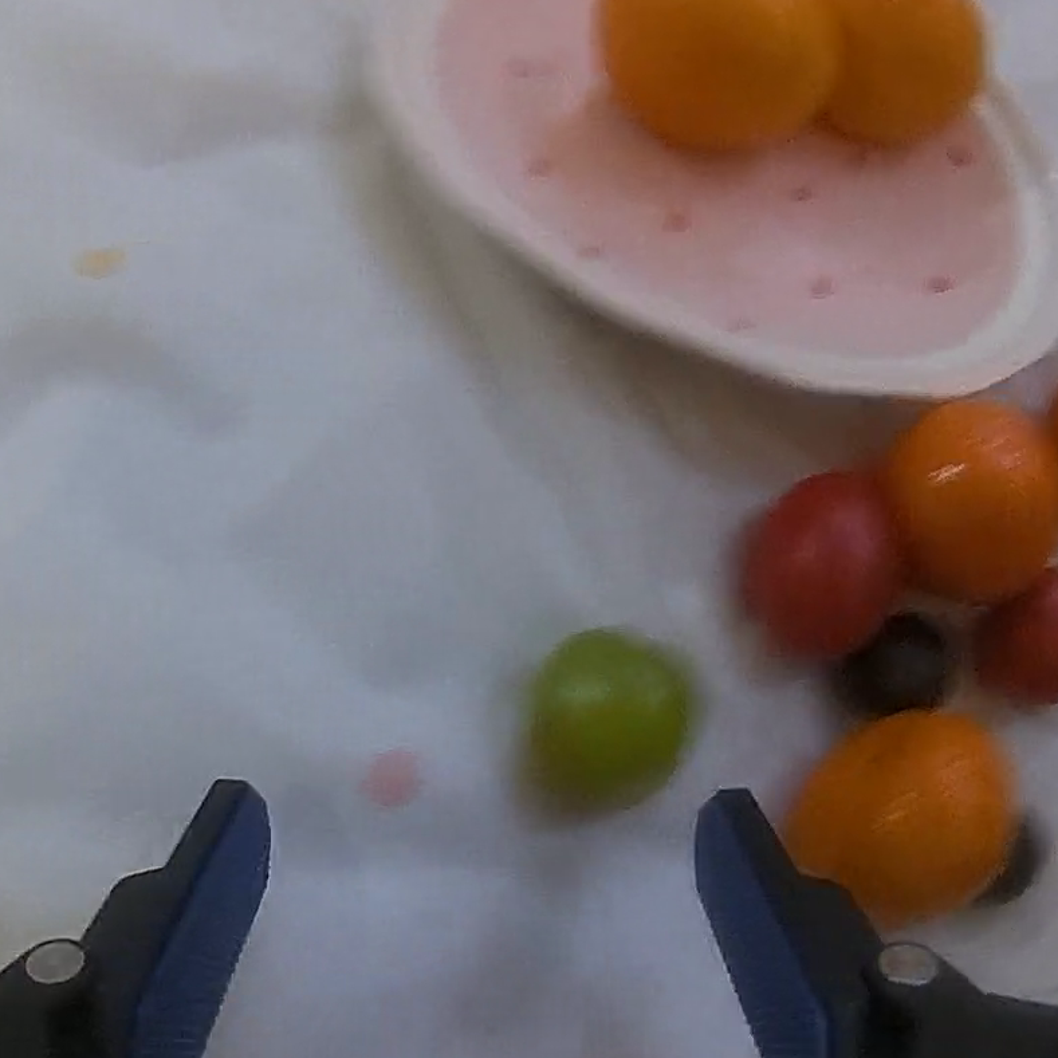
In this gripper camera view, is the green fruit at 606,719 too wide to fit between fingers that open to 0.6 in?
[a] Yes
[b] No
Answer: a
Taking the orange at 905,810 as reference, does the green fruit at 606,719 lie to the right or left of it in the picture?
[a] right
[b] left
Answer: b
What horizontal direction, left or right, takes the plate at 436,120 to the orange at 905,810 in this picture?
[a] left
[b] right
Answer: b
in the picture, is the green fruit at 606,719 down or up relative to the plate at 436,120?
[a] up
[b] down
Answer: b
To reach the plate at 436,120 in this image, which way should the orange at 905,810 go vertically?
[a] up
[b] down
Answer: a
